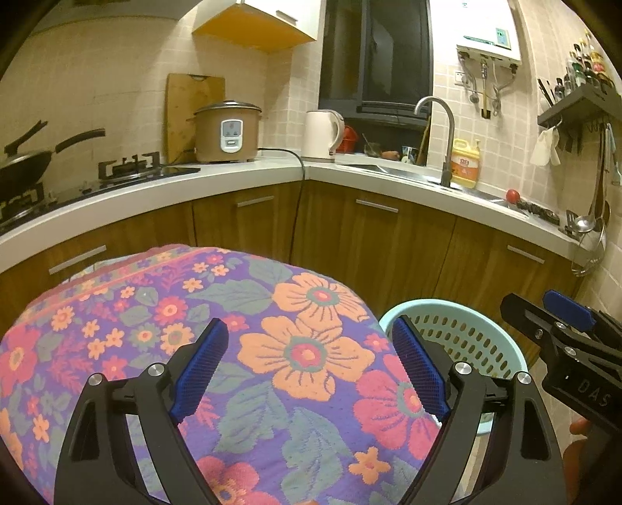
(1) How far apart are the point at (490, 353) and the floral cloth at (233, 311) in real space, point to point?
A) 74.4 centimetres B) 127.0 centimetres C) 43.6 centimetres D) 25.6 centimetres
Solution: C
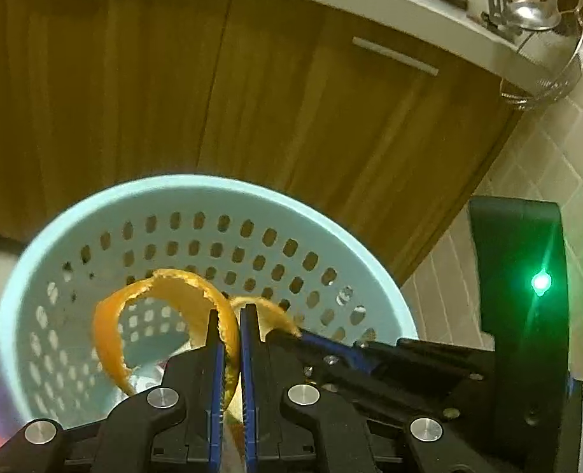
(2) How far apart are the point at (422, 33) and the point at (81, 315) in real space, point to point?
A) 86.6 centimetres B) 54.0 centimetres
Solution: B
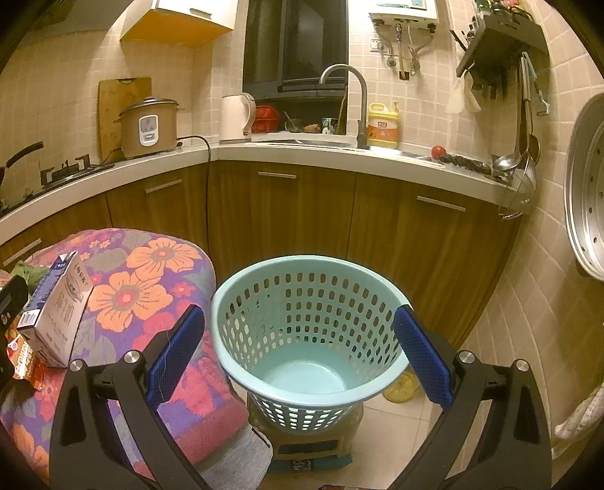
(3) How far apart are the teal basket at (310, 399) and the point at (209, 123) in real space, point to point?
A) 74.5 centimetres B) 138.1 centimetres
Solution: B
